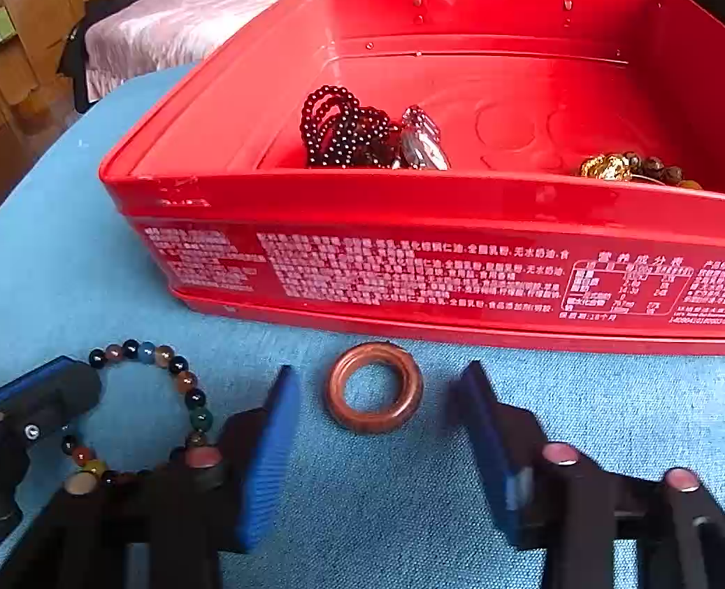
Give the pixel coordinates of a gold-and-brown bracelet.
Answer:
(611, 169)

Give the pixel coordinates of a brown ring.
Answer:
(377, 421)

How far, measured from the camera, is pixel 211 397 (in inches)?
5.40

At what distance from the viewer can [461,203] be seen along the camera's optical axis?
8.6 centimetres

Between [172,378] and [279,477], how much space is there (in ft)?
0.239

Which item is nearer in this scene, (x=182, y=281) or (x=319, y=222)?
(x=319, y=222)

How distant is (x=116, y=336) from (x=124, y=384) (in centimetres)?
2.6

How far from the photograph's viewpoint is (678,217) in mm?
72

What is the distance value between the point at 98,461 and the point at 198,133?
13.1 centimetres

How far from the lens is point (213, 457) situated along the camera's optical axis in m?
0.078

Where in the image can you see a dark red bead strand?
(342,131)

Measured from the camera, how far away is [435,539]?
3.94 inches

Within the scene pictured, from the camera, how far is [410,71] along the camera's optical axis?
25.2cm

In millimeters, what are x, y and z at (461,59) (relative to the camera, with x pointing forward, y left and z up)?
(254, -66, 158)

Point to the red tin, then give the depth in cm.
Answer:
(485, 208), 8.5 cm

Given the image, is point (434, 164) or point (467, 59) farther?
point (467, 59)

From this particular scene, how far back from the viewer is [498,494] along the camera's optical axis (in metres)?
0.073

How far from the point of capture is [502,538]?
96mm

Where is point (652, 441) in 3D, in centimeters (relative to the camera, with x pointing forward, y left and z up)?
(10.1, -8.5, -4.5)

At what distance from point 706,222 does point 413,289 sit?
3.00 inches

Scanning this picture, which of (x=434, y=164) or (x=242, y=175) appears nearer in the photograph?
(x=242, y=175)
